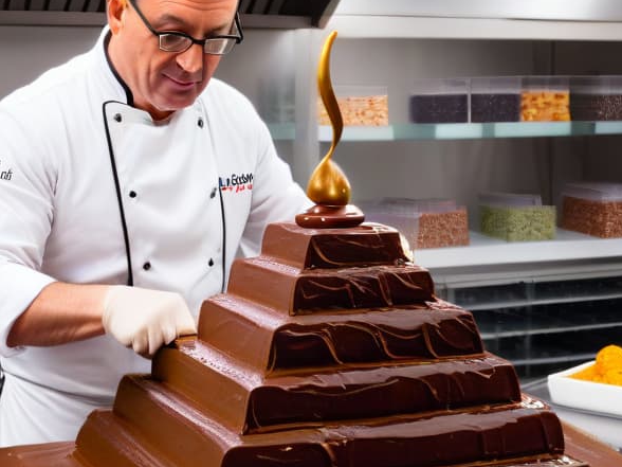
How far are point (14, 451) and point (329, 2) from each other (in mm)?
2289

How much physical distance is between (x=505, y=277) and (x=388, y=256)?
259 centimetres

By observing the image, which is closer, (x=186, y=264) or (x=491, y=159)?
(x=186, y=264)

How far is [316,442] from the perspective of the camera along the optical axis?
1204mm

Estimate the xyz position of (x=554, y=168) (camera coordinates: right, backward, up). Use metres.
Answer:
(0.94, -4.53, 0.25)

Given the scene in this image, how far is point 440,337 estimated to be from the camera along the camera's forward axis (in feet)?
4.33

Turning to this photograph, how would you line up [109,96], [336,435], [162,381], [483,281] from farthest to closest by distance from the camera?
[483,281], [109,96], [162,381], [336,435]

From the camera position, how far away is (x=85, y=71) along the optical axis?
2.11 meters

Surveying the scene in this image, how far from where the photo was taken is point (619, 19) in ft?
13.6

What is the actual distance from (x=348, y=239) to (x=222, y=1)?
2.21 feet

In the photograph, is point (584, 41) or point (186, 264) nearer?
point (186, 264)

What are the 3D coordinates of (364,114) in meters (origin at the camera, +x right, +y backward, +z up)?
(0.17, -3.68, 0.37)

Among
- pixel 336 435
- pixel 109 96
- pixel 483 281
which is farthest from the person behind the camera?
pixel 483 281

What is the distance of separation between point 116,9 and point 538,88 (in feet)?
7.39

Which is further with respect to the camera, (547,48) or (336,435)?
(547,48)

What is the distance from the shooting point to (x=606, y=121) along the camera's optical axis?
160 inches

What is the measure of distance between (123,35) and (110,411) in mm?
709

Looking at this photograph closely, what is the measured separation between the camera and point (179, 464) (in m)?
1.28

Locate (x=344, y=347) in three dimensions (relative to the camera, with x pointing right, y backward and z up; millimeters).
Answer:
(36, -1270, -123)

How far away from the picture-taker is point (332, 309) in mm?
1292

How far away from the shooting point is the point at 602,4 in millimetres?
4165

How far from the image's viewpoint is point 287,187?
7.95ft

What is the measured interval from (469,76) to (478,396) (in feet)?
9.80
